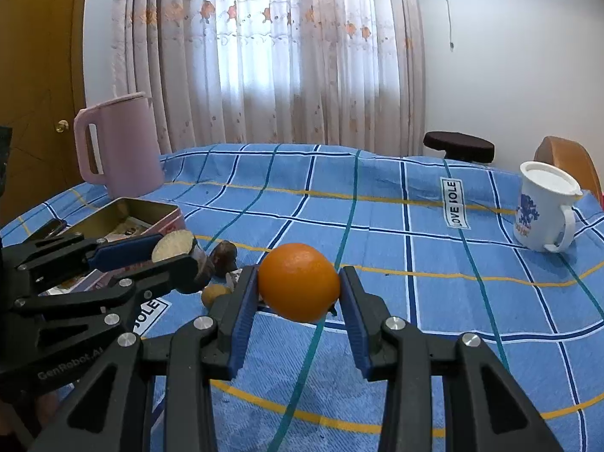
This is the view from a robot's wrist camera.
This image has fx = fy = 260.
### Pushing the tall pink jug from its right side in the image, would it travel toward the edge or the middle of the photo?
the edge

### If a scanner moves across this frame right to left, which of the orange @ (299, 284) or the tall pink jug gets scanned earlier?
the orange

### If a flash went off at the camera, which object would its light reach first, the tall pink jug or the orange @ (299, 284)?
the orange

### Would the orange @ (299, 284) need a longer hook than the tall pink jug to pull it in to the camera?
no

